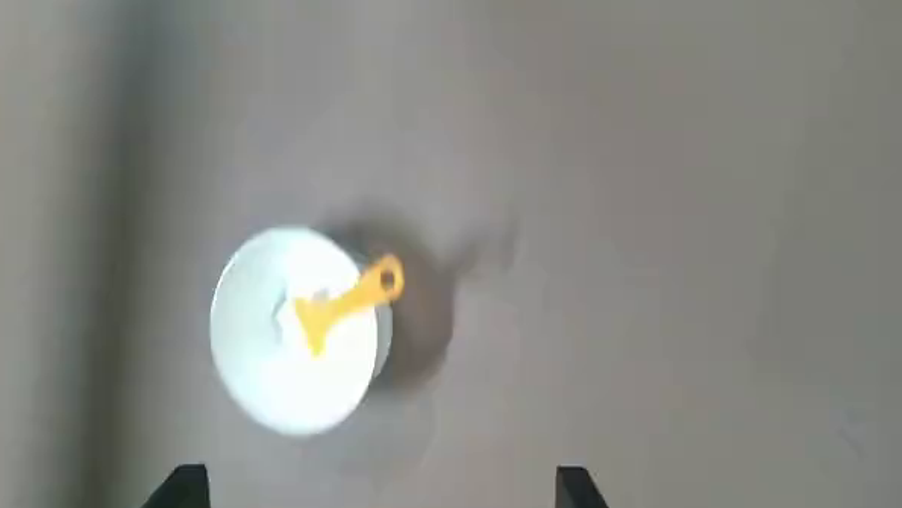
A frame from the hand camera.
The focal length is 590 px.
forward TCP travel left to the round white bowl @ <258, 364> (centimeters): 22.3
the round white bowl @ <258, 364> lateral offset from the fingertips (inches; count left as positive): 3.8
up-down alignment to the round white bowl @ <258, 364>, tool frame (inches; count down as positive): 1.4
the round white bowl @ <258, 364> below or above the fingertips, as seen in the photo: above
